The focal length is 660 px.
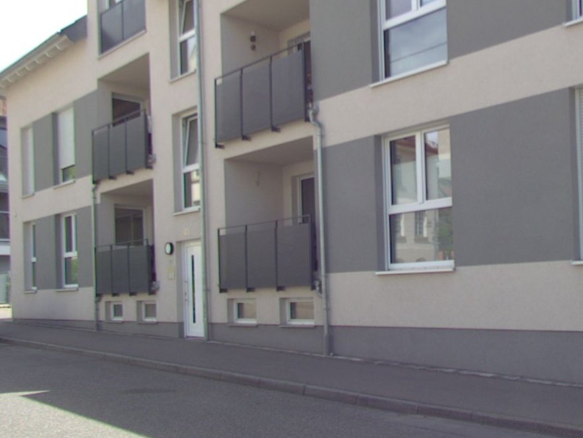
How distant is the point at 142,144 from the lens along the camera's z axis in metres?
16.2

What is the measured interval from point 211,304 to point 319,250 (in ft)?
11.6

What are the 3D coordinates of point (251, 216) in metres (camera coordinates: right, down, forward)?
(-0.79, -0.05, 14.06)

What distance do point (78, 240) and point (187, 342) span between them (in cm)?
606

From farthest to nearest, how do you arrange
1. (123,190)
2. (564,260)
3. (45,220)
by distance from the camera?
(45,220) > (123,190) > (564,260)

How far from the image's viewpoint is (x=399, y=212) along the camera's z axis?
33.4 feet

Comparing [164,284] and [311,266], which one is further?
[164,284]

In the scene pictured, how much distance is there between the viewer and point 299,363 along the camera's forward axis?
35.3ft

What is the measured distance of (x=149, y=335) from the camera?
16.0 m

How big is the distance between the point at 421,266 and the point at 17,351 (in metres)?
10.8

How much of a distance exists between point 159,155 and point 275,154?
12.5 feet

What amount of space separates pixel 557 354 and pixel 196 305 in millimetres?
8806

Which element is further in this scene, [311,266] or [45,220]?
[45,220]

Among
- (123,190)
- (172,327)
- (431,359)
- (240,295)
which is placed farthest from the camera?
(123,190)

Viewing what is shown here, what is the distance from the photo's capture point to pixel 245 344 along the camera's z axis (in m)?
13.0

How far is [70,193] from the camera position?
19.6 metres

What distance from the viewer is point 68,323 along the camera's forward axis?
64.5ft

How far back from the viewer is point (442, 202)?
9.53m

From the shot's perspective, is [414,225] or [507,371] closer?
[507,371]

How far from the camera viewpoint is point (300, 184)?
47.6 ft

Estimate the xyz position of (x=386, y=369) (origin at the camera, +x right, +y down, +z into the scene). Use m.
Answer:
(1.41, 2.18, 9.63)

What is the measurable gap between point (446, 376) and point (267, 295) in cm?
454

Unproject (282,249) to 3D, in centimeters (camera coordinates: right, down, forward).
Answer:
(-13, 53, 1186)
